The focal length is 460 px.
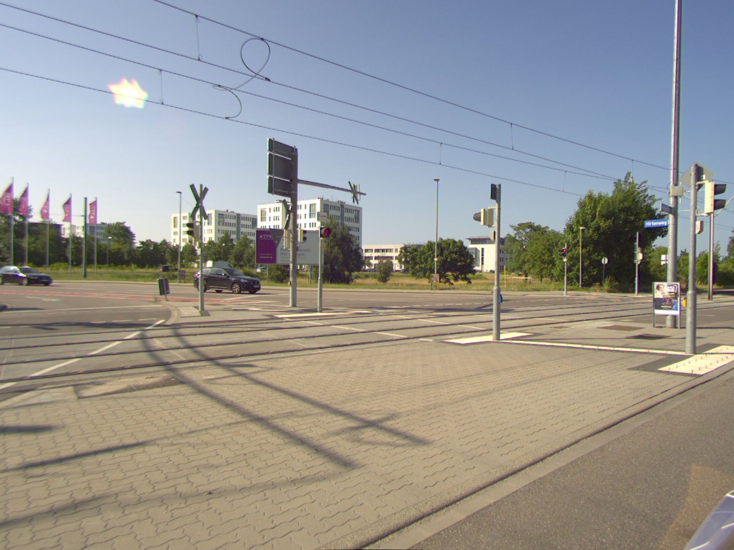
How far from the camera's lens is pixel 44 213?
215 ft

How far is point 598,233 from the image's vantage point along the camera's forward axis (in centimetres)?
4039

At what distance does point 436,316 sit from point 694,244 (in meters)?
8.36

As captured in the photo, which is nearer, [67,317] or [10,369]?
[10,369]

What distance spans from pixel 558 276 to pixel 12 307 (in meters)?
39.1

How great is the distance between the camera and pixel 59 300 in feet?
71.6

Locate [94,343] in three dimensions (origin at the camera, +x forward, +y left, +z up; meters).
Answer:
(9.44, 5.57, -1.36)

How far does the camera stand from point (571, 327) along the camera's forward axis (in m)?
12.5

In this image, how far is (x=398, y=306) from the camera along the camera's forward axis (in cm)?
1930

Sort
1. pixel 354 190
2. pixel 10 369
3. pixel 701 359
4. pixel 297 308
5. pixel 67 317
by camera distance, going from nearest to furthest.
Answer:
pixel 10 369 → pixel 701 359 → pixel 67 317 → pixel 297 308 → pixel 354 190

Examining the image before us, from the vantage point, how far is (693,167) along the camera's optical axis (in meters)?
8.54

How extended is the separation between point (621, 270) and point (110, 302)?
42.2 metres

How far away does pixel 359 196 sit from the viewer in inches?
1017

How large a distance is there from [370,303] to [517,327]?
896cm

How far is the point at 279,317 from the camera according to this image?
14861mm

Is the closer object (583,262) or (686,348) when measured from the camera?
(686,348)

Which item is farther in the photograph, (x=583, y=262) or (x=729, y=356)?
(x=583, y=262)

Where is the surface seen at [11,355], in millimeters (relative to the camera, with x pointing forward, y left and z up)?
(8194, 6292, -1382)

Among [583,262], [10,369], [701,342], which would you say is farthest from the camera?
[583,262]

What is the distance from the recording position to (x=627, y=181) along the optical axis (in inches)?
1647

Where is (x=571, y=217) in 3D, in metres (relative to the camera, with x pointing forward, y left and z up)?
(46.13, -20.89, 5.72)

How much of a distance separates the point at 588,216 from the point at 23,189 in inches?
2716

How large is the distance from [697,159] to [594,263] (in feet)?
118
